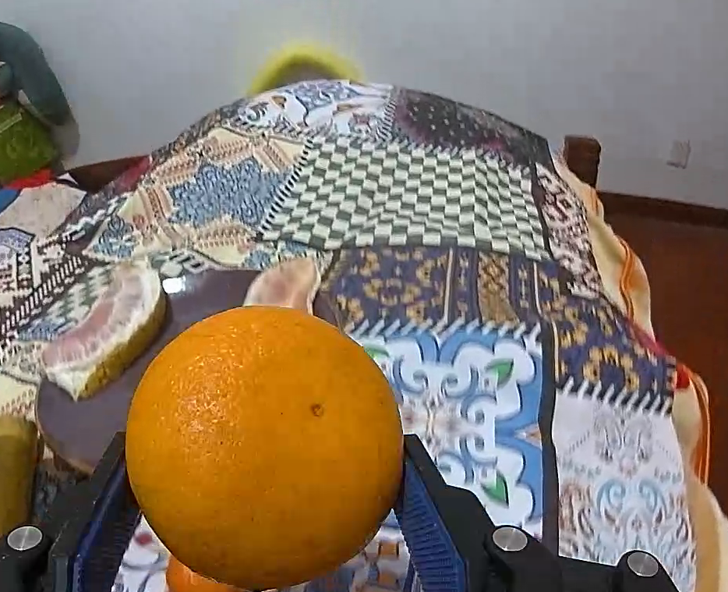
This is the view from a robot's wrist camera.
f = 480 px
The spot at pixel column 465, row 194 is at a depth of 48.0 centimetres.
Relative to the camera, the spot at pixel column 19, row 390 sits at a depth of 26.3 centimetres.
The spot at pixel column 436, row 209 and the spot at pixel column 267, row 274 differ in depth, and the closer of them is the spot at pixel column 267, row 274.
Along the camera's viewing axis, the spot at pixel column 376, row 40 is 127.8 centimetres out.
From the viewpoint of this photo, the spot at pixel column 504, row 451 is 24.1 centimetres away.
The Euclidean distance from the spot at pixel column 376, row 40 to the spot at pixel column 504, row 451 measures 132.5 centimetres.
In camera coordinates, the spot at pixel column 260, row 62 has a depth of 134.2 centimetres.
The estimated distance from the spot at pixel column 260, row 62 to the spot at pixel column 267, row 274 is 126.4 centimetres.
